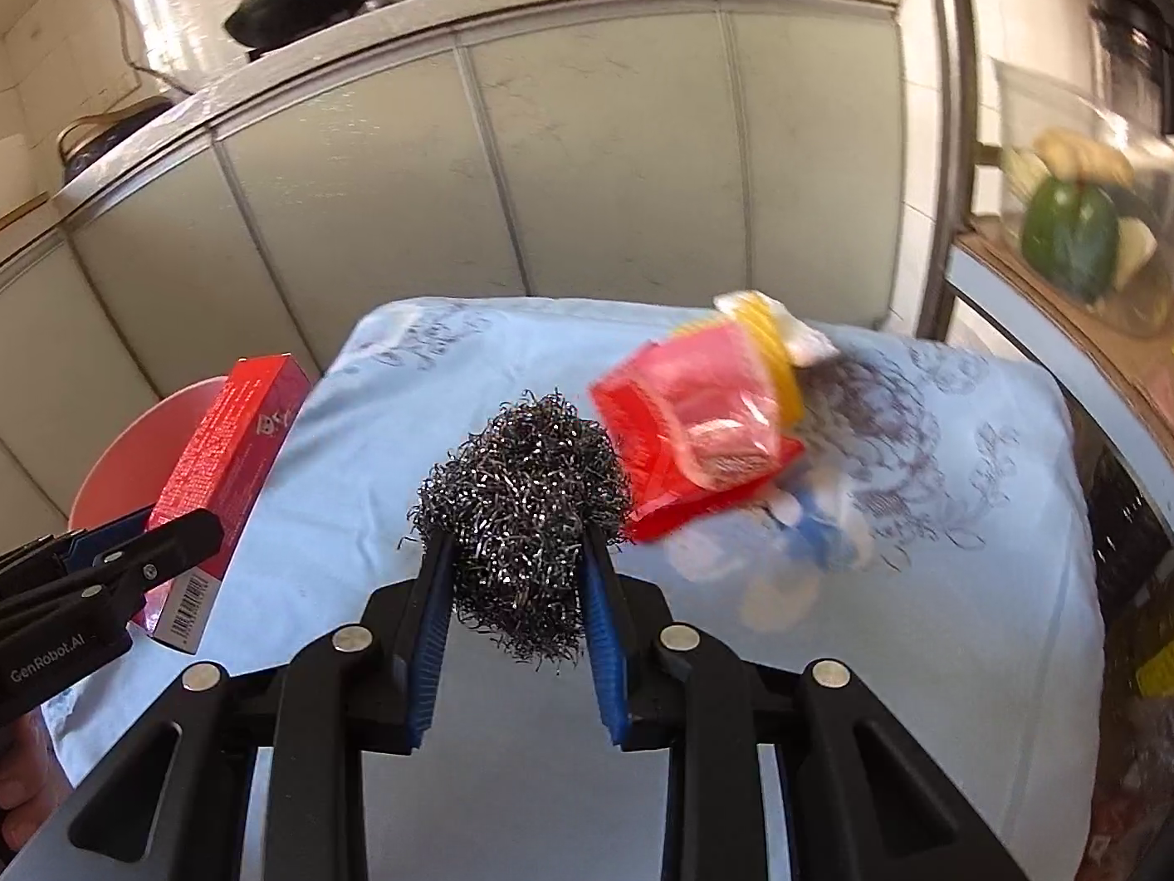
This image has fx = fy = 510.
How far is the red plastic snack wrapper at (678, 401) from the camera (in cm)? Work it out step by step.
True size ≈ 8.4 cm
Edges: (655, 343), (721, 509)
Size in the image = √((721 - 655)² + (509 - 343)²) = 179 px
Distance = focal length × true size / size in the image = 510 × 8.4 / 179 = 23.9 cm
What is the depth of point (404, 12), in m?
0.522
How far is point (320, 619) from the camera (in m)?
0.227
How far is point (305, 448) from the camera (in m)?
0.327
